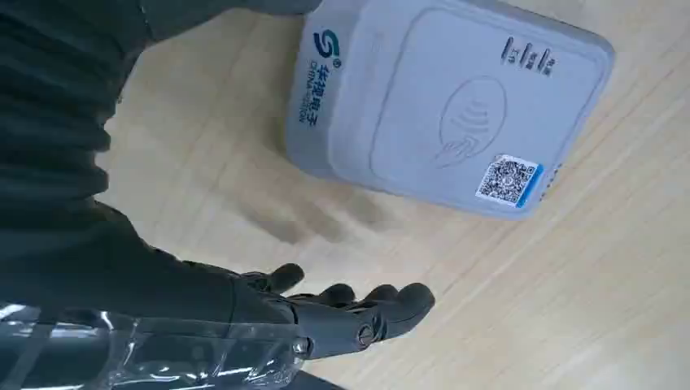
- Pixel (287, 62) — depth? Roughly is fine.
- 15 cm
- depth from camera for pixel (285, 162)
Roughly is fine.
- 18 cm
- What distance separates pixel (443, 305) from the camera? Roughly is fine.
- 23 cm
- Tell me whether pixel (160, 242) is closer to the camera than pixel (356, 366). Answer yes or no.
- yes
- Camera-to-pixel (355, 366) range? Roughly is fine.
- 25 cm
